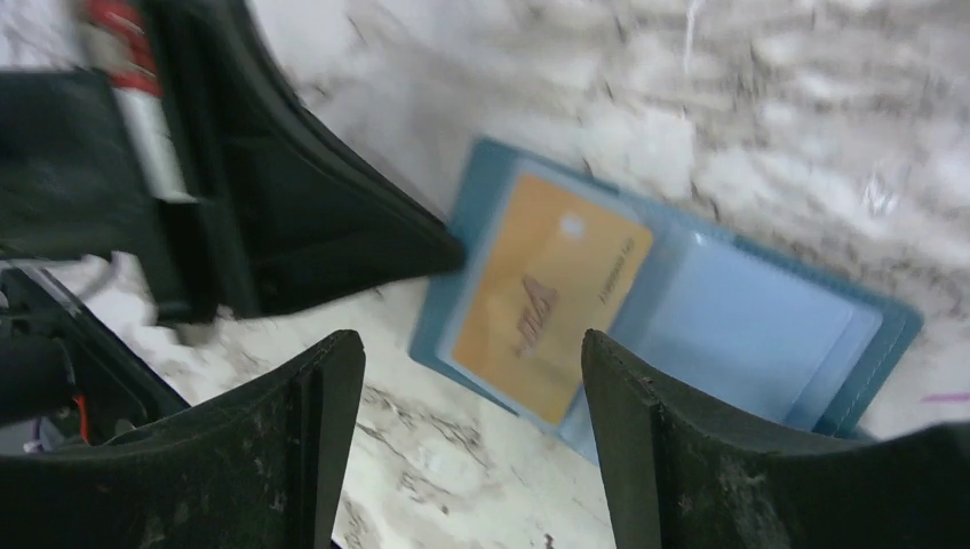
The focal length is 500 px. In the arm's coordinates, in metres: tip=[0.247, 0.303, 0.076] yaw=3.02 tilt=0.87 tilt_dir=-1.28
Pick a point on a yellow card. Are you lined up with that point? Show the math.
Yellow card: at (567, 254)
Where the gripper would land, going straight down: (529, 314)
Gap right in the picture: about 0.016 m
Gap up in the picture: about 0.023 m
Picture right, in the arm's axes = (cos(yaw), sin(yaw)) = (cos(3.02), sin(3.02)) = (-0.993, 0.121)
Picture up, in the arm's axes = (-sin(yaw), cos(yaw)) = (-0.121, -0.993)
Move = gap right * picture right + gap up * picture up = 0.016 * (-0.993, 0.121) + 0.023 * (-0.121, -0.993) = (-0.019, -0.021) m
Goal = tip + move = (0.247, 0.303) + (-0.019, -0.021) = (0.228, 0.282) m
Distance to move = sqrt((-0.019)^2 + (-0.021)^2) = 0.028 m
Lined up (within 0.02 m)? 0.028 >= 0.02, so no
